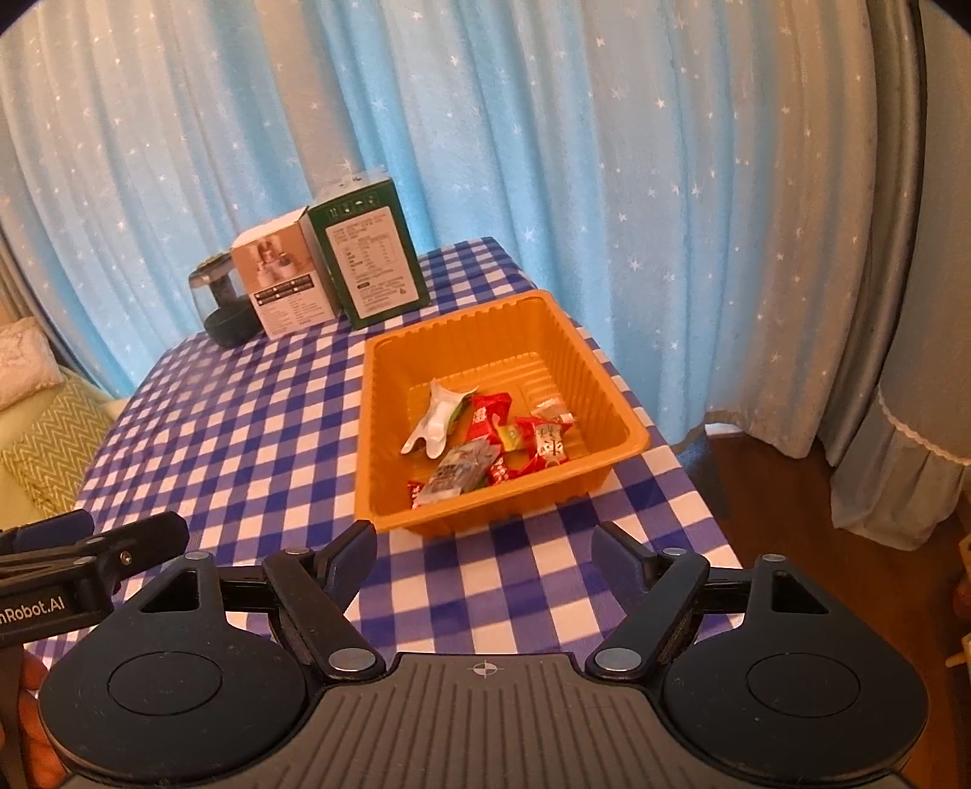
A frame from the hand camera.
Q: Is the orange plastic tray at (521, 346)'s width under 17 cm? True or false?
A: False.
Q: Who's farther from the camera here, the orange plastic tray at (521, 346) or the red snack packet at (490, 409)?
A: orange plastic tray
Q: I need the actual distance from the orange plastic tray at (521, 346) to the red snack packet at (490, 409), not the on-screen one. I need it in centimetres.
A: 13.1
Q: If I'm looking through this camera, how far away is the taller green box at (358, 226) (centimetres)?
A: 56.9
